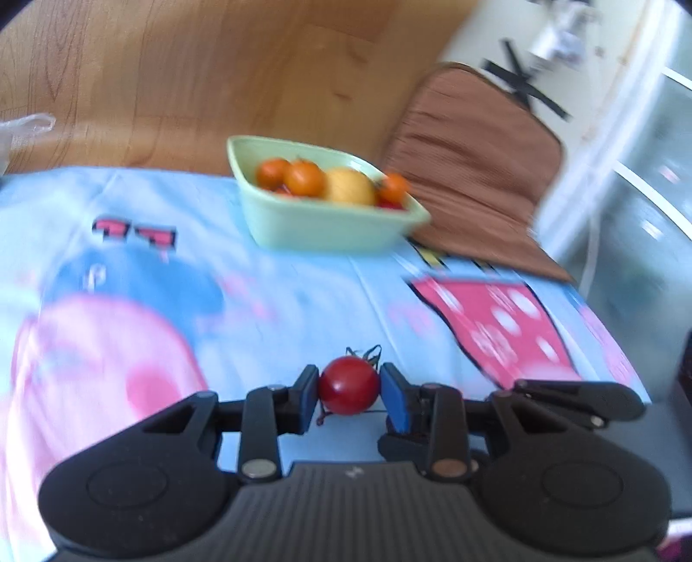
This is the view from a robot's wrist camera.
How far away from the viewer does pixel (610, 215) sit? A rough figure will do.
49cm

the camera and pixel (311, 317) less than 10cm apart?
No

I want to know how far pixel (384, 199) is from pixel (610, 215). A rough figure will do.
55cm

